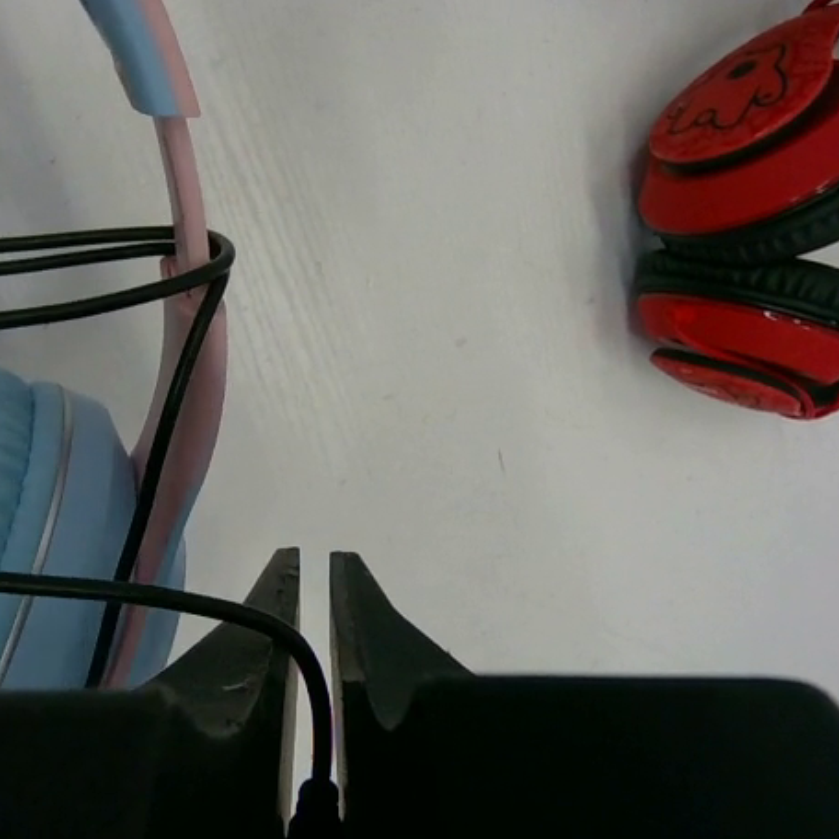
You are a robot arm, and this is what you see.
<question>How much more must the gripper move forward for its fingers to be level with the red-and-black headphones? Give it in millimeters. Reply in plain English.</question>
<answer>141mm along the approach axis.</answer>
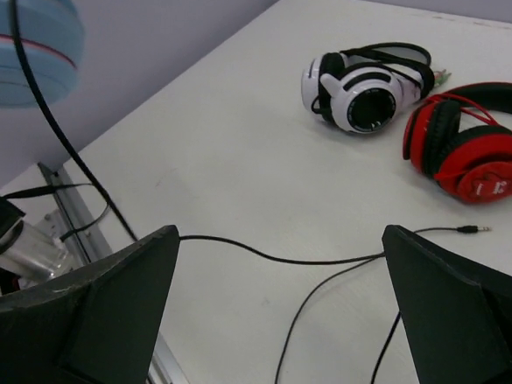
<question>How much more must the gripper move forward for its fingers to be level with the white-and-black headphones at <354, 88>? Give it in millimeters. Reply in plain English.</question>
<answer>291mm along the approach axis.</answer>
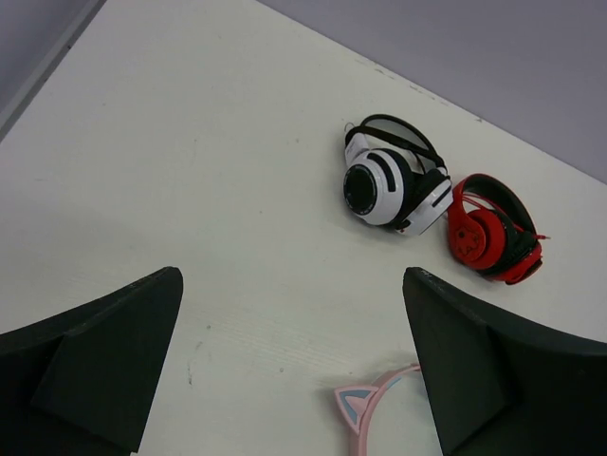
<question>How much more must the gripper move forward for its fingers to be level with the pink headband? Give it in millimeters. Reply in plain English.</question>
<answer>28mm along the approach axis.</answer>
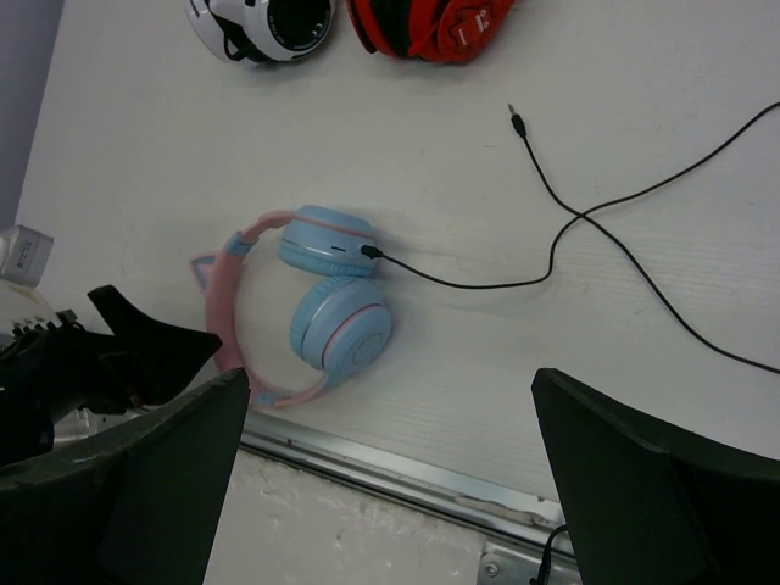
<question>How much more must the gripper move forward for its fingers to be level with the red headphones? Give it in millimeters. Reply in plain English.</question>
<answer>314mm along the approach axis.</answer>
